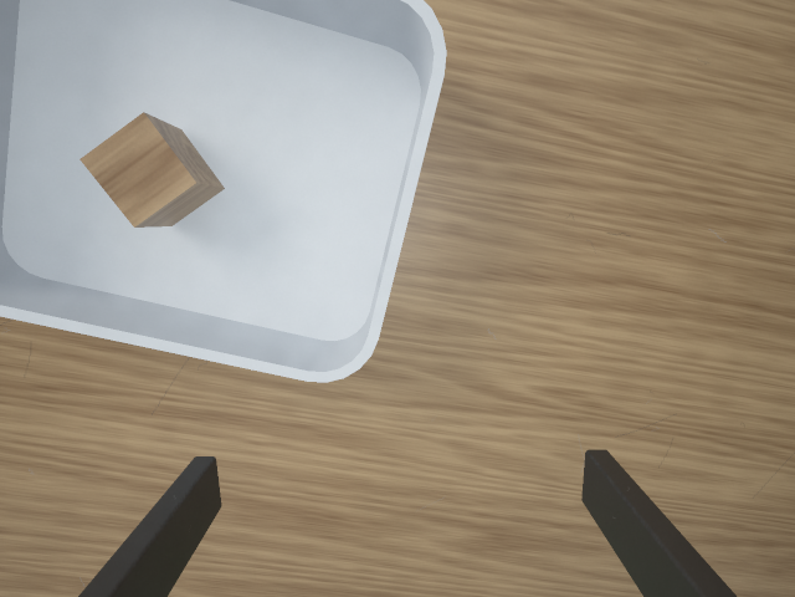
[request] my fingertips and the block near (152, 172), less than 7.8 centimetres apart? True or false?
[reply] False.
[request] what's the side-to-side gap from the fingers to the tray near (276, 152)
Answer in a sentence.
[reply] Lining my fingers up with the tray near (276, 152) takes a sideways move of 5.5 centimetres left.
[request] How should I move, left or right, to get my gripper in line with the spot at (158, 473)? Tell me briefly.
[reply] Measured against the claw, the spot at (158, 473) lies left.
